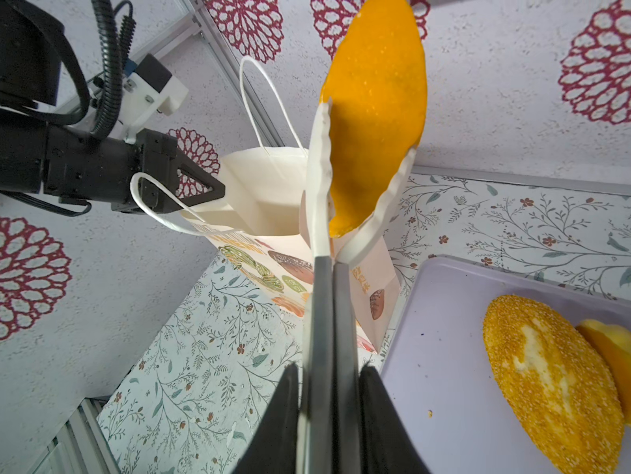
Depth estimate for point (x=93, y=434), please. Give it in cm. Just the number. -> 54.7
How far is point (x=353, y=26) from where the picture was taken? Give it in cm. Just the number. -> 14.1
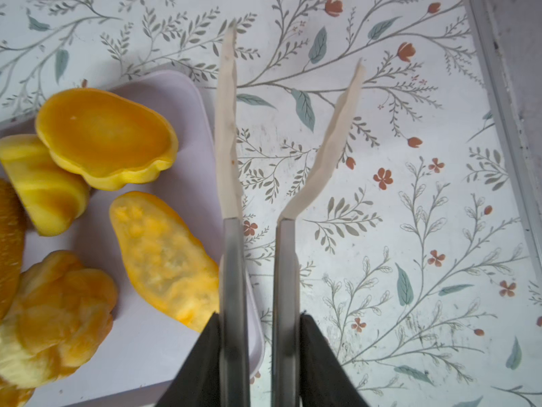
Depth estimate for point (x=113, y=186), please. Give it in cm. Just the number. -> 17.0
How far is point (x=199, y=137) from where the picture was taken? Give it in cm. Just the number. -> 20.8
